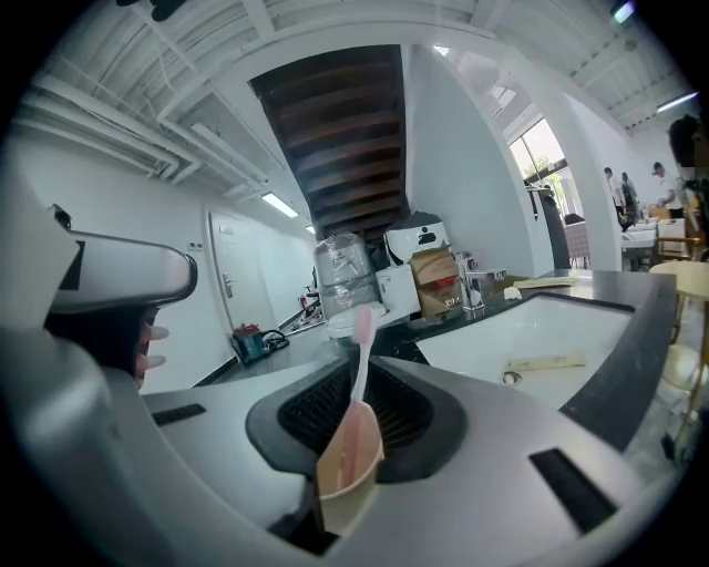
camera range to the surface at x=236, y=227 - 7.8ft
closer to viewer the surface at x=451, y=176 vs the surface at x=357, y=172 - the surface at x=451, y=176
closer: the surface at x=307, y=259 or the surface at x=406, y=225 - the surface at x=406, y=225
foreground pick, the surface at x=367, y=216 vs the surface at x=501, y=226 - the surface at x=501, y=226
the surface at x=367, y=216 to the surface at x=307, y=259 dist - 10.3ft
